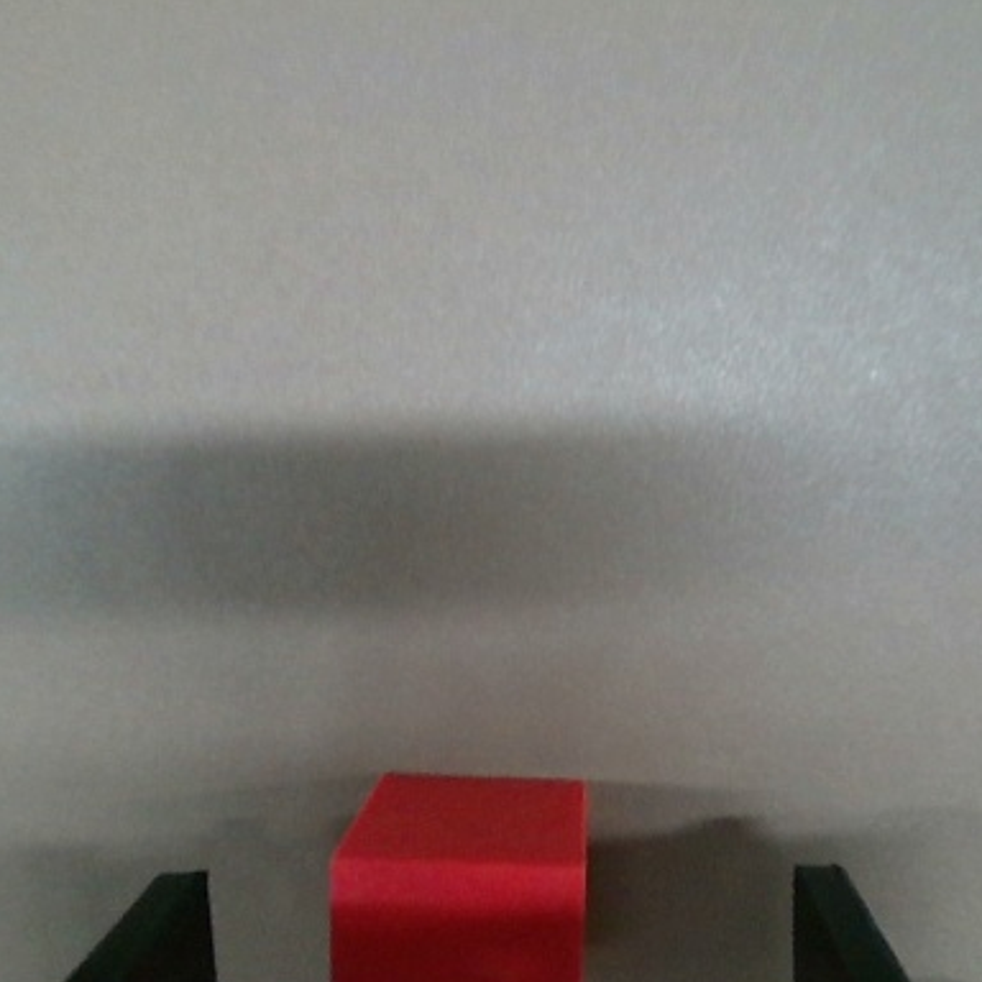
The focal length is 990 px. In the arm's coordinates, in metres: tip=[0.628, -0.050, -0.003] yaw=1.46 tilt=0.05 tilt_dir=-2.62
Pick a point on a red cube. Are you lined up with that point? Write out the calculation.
Red cube: at (461, 932)
Going straight down, the gripper lands at: (503, 885)
Offset right in the image ≈ -0.003 m
Offset up in the image ≈ 0.009 m (as if seen from straight overhead; perspective puts the point's pixel below the landing spot)
Image right, in the arm's axes = (cos(yaw), sin(yaw)) = (cos(1.46), sin(1.46)) = (0.111, 0.994)
Image up, in the arm's axes = (-sin(yaw), cos(yaw)) = (-0.994, 0.111)
Move = offset right × image right + offset up × image up = -0.003 × (0.111, 0.994) + 0.009 × (-0.994, 0.111) = (-0.009, -0.002) m
New position = tip + move = (0.628, -0.050) + (-0.009, -0.002) = (0.619, -0.052) m
Length of the move = √((-0.009)² + (-0.002)²) = 0.009 m
Lined up (within 0.02 m)? 0.009 < 0.02, so yes
